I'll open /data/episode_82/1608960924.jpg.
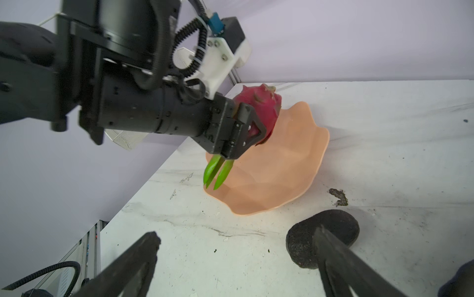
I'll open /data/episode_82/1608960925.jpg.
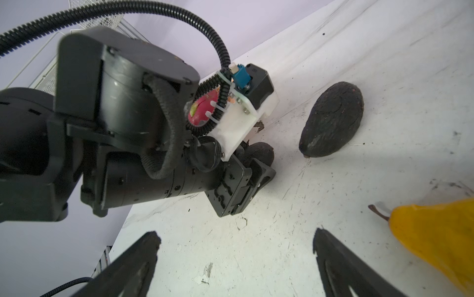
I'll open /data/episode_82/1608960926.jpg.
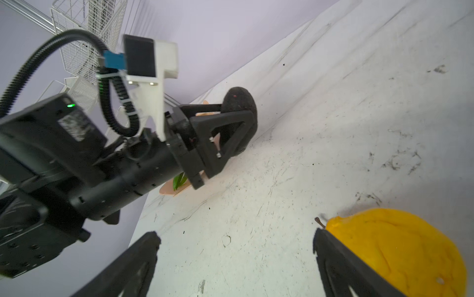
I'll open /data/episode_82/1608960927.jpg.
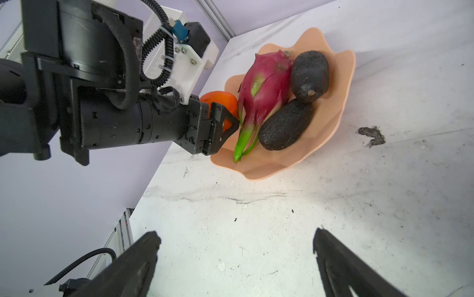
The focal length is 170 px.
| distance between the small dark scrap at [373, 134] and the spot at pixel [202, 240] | 0.314 meters |
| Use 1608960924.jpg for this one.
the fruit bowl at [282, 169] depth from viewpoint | 0.342 meters |
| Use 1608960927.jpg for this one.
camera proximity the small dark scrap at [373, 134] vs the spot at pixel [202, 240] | the small dark scrap at [373, 134] |
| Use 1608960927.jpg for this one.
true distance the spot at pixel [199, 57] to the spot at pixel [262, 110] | 0.120 meters |
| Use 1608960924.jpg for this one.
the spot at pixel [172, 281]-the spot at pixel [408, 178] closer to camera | the spot at pixel [408, 178] |
